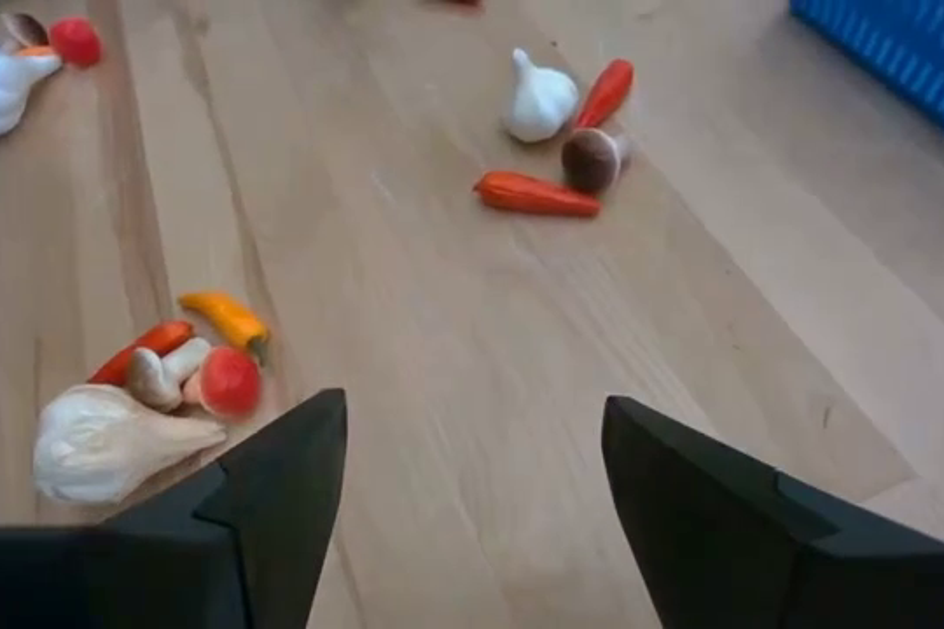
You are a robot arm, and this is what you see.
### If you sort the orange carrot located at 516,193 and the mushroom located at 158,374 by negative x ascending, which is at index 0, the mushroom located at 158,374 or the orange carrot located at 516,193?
the orange carrot

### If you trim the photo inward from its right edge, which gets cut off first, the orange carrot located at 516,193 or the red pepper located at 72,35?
the orange carrot

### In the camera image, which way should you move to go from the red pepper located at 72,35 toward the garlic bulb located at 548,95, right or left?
right

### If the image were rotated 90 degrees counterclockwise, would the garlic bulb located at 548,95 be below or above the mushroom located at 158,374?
above

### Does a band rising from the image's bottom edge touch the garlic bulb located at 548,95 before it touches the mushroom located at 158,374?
no

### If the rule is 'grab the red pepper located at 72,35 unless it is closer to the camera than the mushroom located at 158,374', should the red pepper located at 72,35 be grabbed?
yes

